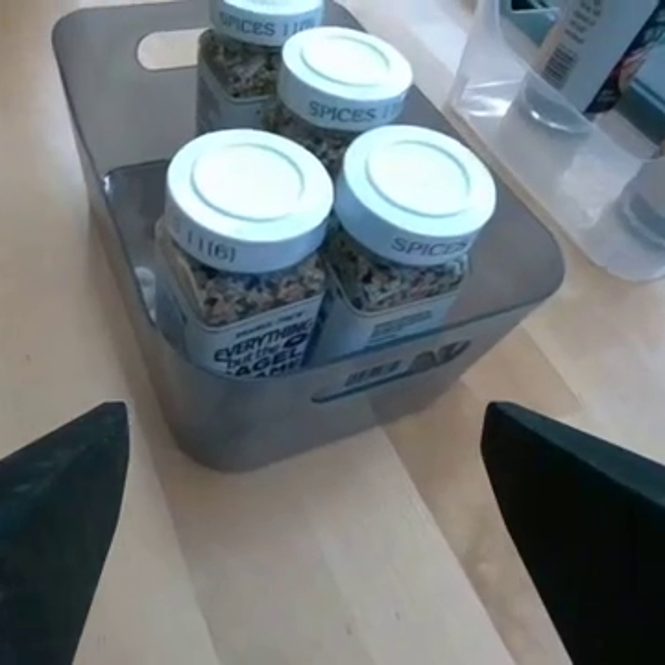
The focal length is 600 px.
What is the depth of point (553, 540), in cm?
8.7
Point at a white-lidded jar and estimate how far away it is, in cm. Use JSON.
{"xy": [242, 224], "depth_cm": 15.6}
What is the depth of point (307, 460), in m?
0.24
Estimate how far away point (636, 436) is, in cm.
26.6
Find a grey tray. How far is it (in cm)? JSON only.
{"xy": [246, 422], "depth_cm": 19.2}
